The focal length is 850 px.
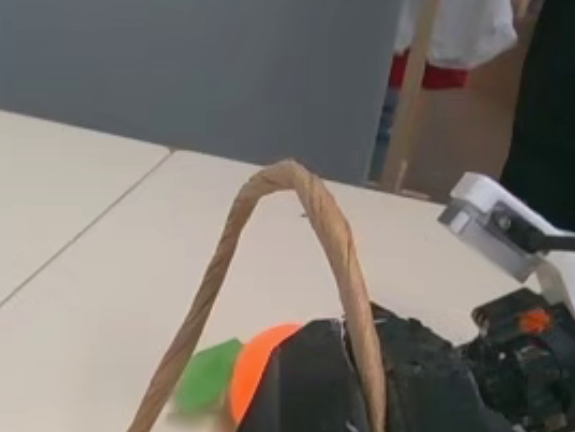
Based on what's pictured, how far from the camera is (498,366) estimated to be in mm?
329

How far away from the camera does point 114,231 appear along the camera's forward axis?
0.530 meters

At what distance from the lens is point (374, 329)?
0.255ft

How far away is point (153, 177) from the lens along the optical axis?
614mm

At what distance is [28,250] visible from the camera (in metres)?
0.493

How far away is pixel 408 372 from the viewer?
7.5cm

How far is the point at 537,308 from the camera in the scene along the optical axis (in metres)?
0.343

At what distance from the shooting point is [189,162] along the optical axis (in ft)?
2.124

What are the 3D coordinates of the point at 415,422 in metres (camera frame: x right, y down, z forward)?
(0.010, 0.017, 0.068)

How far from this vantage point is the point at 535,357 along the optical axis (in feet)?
1.067
